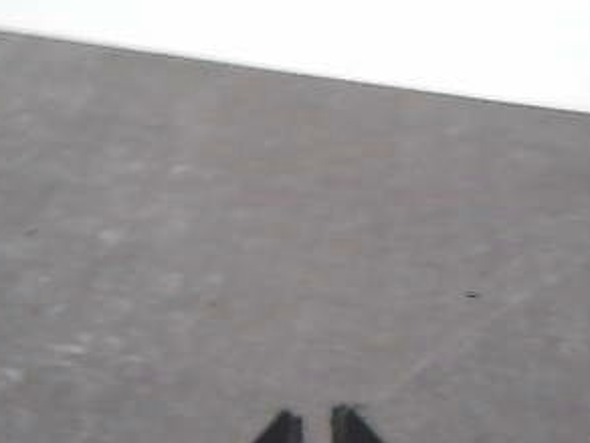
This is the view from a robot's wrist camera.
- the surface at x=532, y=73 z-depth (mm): 703
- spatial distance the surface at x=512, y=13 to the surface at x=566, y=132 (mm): 98
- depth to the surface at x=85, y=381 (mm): 371
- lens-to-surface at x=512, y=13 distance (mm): 681
